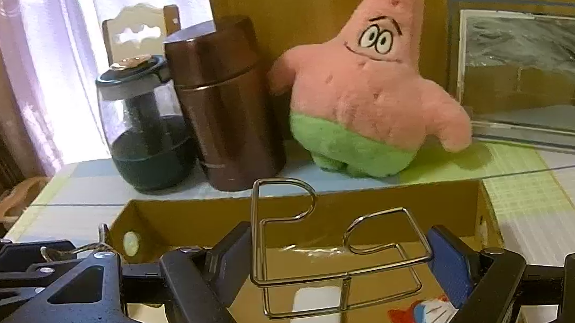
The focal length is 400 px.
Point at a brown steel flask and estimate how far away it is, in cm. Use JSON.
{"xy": [217, 73], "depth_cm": 41.4}
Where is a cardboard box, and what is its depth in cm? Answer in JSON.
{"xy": [309, 247], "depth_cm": 35.9}
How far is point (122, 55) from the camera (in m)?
1.156
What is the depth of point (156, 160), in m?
0.457
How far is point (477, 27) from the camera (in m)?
0.452
